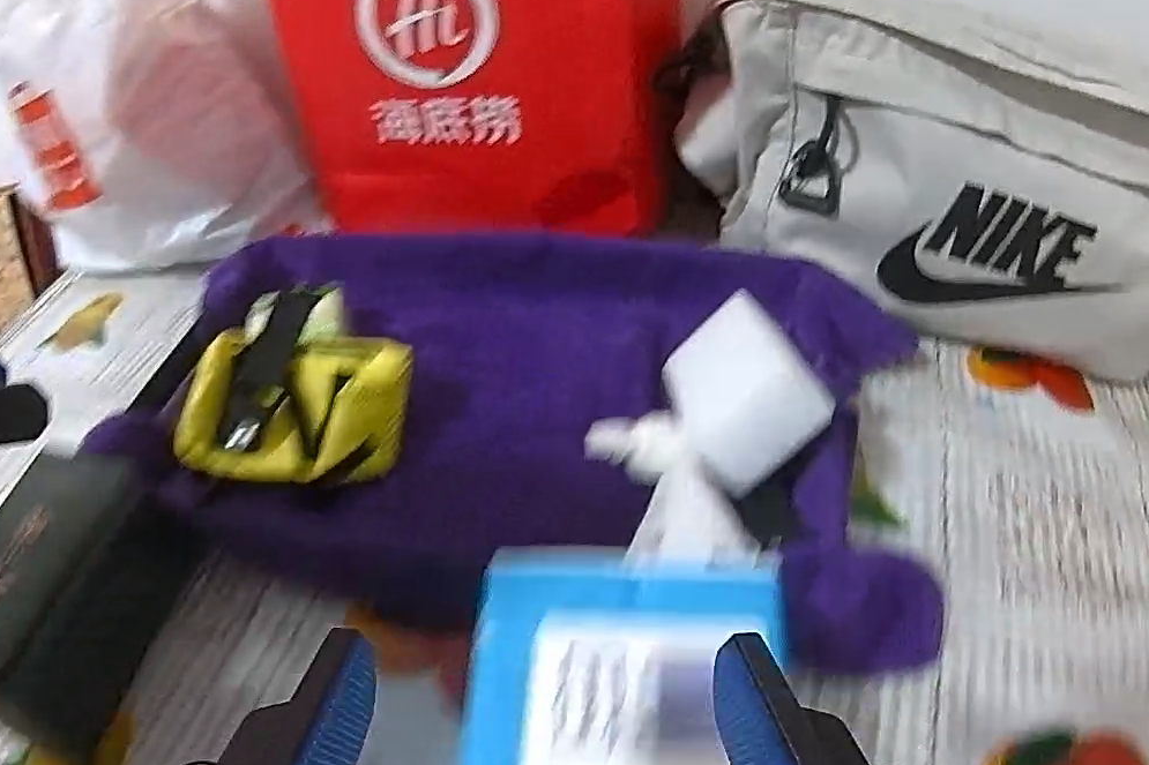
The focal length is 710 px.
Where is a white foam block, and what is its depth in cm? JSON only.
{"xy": [751, 404], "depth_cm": 25.1}
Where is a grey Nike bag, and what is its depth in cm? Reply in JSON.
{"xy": [1001, 180], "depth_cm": 27.7}
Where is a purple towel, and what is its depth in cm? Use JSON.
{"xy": [539, 337], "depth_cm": 36.9}
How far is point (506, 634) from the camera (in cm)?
19.7
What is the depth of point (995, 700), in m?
0.218
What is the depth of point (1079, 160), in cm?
26.0
